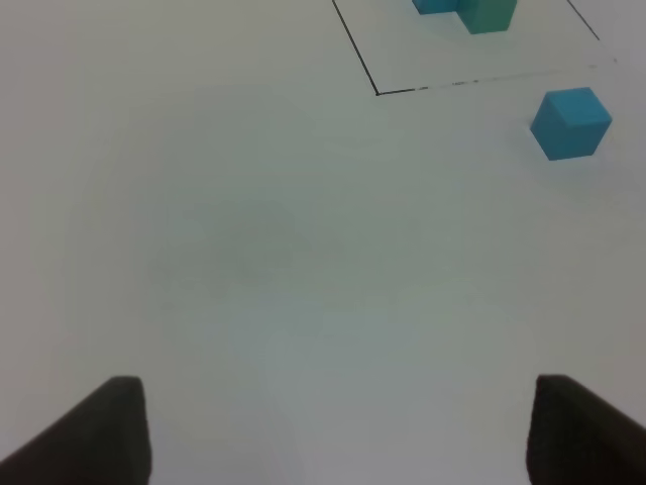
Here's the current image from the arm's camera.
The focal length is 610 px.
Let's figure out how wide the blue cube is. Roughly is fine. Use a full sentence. To grasp the blue cube, the gripper must open about 6 cm.
